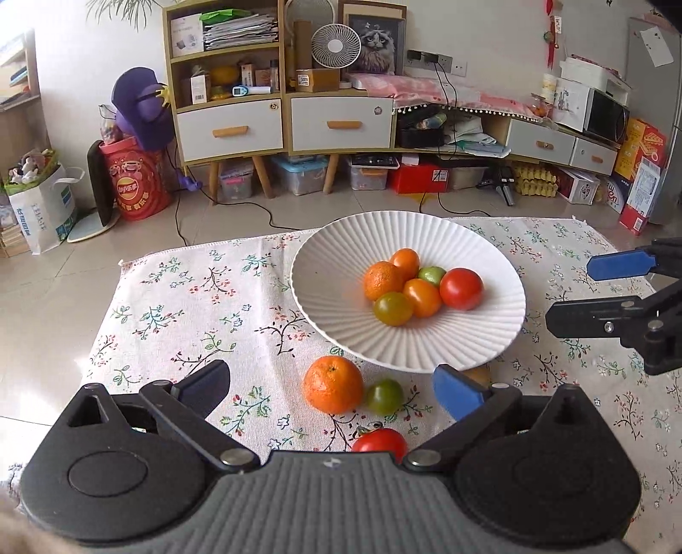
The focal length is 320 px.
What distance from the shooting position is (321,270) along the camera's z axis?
0.936ft

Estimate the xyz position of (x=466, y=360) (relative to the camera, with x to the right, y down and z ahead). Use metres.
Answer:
(0.092, 0.047, 0.199)

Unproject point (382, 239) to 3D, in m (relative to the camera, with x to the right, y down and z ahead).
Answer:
(0.053, -0.055, 0.329)

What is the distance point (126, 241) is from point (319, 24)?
1079 millimetres

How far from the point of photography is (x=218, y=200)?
44.48 inches

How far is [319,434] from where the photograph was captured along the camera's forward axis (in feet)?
0.670

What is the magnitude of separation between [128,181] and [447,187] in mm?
1281

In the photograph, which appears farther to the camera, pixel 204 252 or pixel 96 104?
pixel 96 104

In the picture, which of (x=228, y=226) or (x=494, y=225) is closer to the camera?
(x=494, y=225)

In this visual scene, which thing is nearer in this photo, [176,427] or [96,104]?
[176,427]

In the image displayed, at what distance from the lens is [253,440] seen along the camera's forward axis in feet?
0.647

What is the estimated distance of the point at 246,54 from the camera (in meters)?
0.907

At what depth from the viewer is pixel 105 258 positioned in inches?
35.72

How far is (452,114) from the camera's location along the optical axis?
3.366 feet

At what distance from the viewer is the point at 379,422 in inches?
8.27

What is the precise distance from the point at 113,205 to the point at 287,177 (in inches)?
30.34

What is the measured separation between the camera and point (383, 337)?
0.237m

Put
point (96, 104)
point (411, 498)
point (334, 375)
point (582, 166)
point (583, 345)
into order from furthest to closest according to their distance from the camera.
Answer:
point (582, 166), point (96, 104), point (583, 345), point (334, 375), point (411, 498)

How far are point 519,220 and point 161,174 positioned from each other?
4.007 feet

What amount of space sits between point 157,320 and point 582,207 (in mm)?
1906

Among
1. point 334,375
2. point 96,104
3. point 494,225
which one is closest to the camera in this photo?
point 334,375

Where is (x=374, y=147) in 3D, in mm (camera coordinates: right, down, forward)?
(157, -521, 1061)

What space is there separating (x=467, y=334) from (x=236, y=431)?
0.189 metres
